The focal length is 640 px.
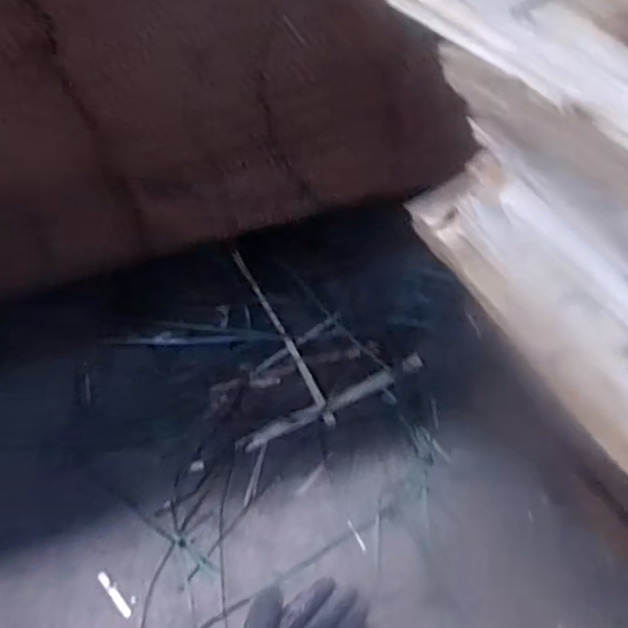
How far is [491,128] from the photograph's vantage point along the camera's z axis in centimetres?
89.0

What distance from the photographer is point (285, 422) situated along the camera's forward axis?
1.557 meters

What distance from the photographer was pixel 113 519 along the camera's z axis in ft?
4.863

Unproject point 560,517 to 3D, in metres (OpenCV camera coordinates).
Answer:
(0.527, 0.436, 1.281)

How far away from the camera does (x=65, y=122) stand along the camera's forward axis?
5.192ft

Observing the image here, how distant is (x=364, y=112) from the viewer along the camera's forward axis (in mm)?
1586

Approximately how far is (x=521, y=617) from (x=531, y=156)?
91.8cm

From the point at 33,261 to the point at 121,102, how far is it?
540 millimetres

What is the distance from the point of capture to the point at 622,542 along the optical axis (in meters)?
1.197

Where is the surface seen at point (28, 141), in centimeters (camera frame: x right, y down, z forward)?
(-67.2, -40.9, 166.2)

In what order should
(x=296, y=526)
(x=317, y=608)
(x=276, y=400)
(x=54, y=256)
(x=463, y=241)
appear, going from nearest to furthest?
(x=317, y=608), (x=463, y=241), (x=296, y=526), (x=276, y=400), (x=54, y=256)

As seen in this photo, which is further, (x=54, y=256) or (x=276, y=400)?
(x=54, y=256)

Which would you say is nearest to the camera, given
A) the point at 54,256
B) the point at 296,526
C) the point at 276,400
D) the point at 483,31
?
the point at 483,31

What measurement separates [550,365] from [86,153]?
124.9 cm

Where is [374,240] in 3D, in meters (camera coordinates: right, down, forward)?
(0.170, -0.197, 1.732)

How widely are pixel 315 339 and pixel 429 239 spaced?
0.527m

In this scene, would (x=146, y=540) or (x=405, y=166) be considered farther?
(x=405, y=166)

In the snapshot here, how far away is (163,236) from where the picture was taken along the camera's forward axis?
70.81 inches

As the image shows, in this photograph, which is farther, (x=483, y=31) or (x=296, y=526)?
(x=296, y=526)

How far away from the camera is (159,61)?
143.0cm

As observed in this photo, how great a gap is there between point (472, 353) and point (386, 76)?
2.239ft

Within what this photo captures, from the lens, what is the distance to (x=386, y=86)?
4.985 feet

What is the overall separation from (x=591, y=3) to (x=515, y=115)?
0.183m
